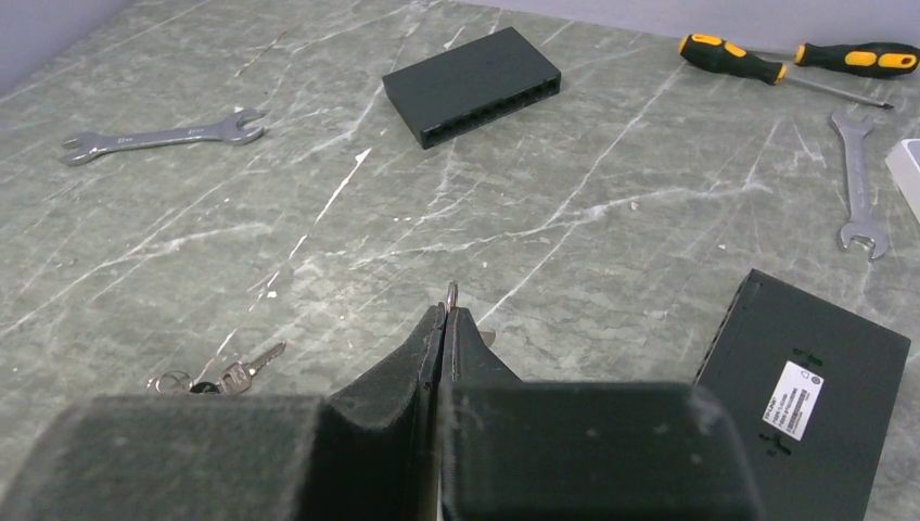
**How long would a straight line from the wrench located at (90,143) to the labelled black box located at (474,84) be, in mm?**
425mm or so.

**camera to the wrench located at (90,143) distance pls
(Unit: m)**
Roughly 0.510m from the viewpoint.

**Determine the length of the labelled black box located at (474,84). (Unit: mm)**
Roughly 162mm at its longest.

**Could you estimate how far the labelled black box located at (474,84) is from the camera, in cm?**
The camera is 47.6cm from the labelled black box located at (474,84).

